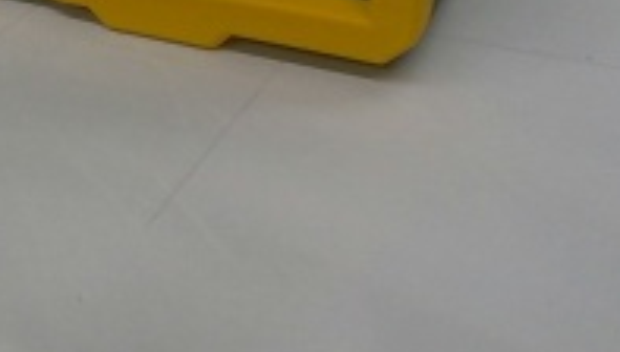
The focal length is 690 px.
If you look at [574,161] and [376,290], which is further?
[574,161]

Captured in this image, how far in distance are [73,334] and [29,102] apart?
10.9cm

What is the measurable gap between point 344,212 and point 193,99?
77mm

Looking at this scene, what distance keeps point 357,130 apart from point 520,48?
3.12 inches

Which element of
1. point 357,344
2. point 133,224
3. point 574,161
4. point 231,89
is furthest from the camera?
point 231,89

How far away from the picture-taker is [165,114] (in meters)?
0.23

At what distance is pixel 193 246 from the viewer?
0.621 feet

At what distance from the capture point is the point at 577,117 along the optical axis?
0.767ft

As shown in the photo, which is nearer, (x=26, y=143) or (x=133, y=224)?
(x=133, y=224)

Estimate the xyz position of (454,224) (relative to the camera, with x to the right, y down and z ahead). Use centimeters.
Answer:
(4.0, 1.4, 19.7)

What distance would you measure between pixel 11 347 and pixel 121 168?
0.230 ft

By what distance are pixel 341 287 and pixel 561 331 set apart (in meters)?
0.05

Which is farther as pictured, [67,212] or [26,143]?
[26,143]

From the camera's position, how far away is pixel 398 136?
22.7cm

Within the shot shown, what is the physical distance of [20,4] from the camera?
0.969ft

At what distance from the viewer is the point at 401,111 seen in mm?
236

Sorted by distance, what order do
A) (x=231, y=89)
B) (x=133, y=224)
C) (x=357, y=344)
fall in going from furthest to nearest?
(x=231, y=89) > (x=133, y=224) > (x=357, y=344)

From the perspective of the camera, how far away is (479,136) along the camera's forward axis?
227 millimetres

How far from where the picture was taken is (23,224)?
0.639 ft

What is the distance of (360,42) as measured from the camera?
0.24 metres

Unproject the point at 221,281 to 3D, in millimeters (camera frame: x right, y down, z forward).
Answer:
(-24, 28, 180)

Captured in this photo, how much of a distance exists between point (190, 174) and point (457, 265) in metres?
0.08

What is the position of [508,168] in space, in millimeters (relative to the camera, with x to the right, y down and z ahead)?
(60, -2, 215)
